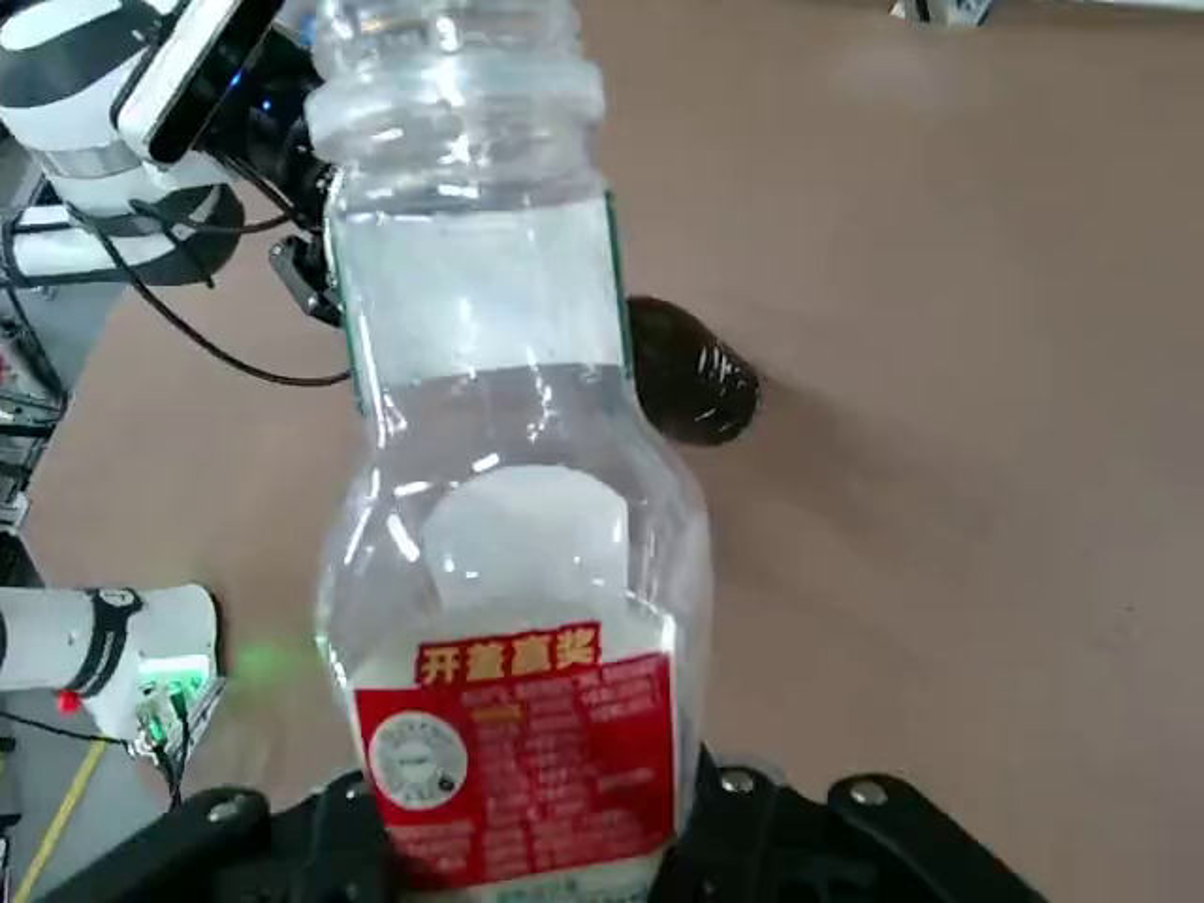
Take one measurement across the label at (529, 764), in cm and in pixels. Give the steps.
Physical size: about 3.8 cm
Opposite edges: (370, 770), (672, 759)
Apparent size = sqrt((672 - 370)^2 + (770 - 759)^2) = 302 px
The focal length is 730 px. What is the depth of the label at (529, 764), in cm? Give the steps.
Distance from the camera = focal length * physical size / apparent size = 730 * 3.8 / 302 = 9.2 cm
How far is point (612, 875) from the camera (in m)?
0.080
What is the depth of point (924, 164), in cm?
58.8
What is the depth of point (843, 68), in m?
0.643
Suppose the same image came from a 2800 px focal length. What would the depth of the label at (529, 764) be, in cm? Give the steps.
Distance from the camera = focal length * physical size / apparent size = 2800 * 3.8 / 302 = 35.2 cm
